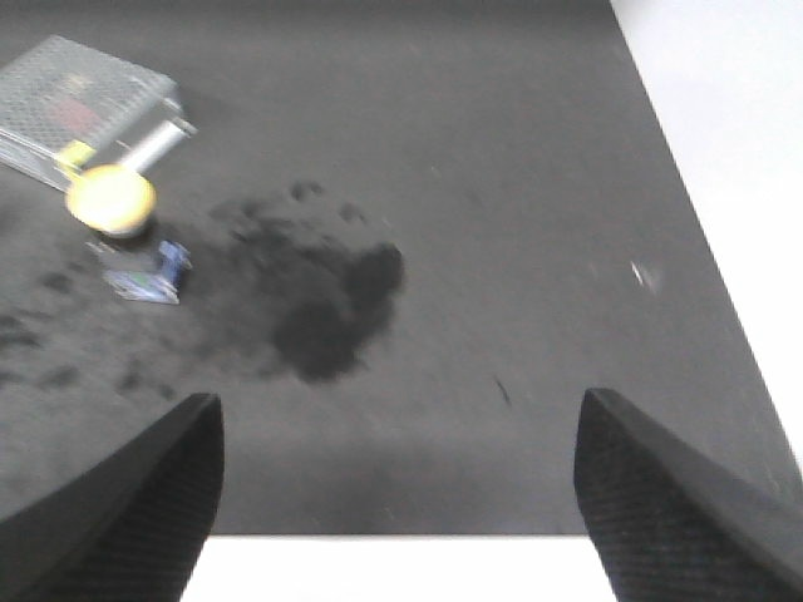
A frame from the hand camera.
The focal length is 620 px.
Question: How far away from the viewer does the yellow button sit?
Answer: 0.322 m

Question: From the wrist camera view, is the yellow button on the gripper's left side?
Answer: yes

